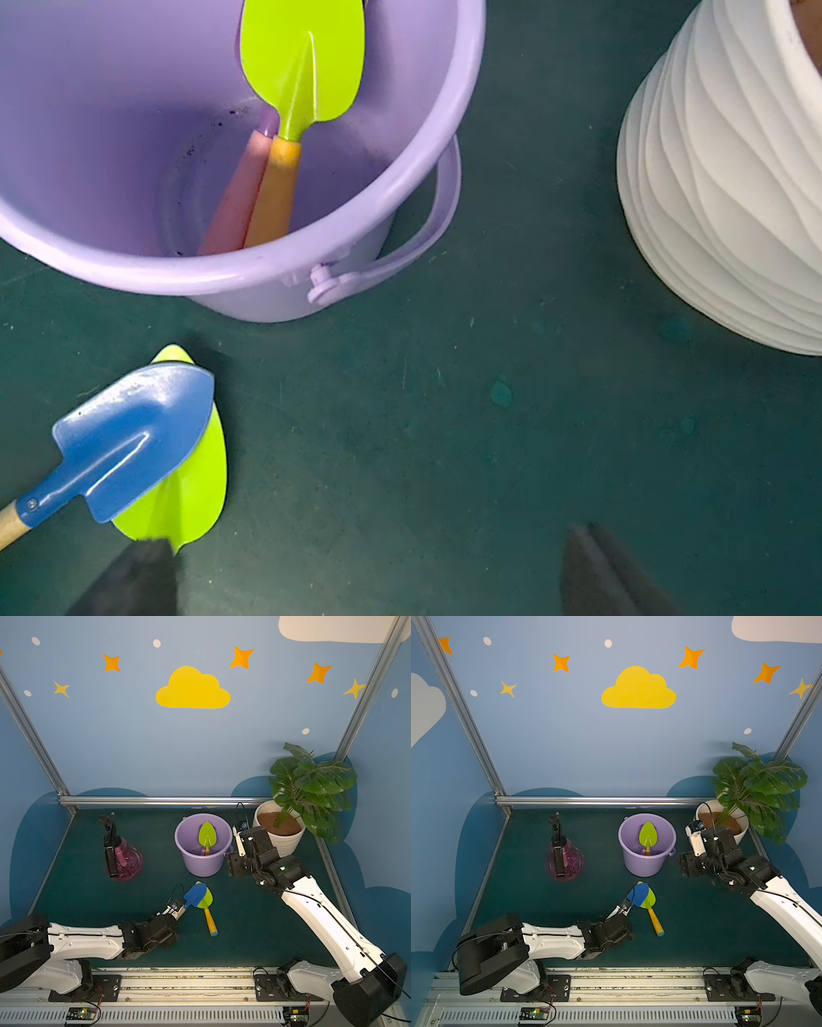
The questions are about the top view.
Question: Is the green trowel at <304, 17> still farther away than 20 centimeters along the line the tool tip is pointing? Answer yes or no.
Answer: yes

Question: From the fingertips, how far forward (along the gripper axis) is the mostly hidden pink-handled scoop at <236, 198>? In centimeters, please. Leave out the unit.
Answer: 24.6

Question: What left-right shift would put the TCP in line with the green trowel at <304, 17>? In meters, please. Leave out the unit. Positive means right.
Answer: -0.027

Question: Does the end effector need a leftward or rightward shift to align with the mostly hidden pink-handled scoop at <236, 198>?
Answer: left

